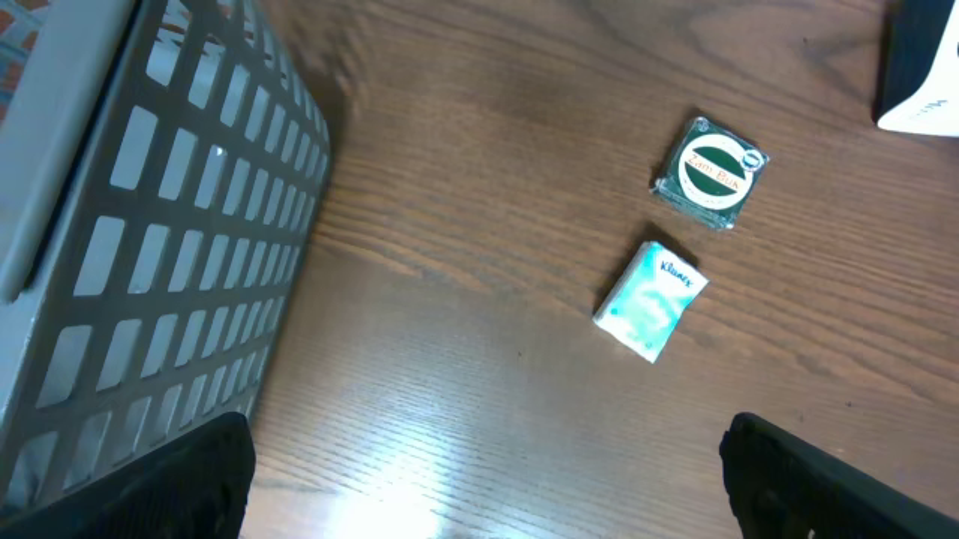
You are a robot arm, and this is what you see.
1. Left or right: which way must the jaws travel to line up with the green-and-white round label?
right
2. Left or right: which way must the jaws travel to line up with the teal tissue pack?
right
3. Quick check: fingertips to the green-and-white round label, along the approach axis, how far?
286 millimetres
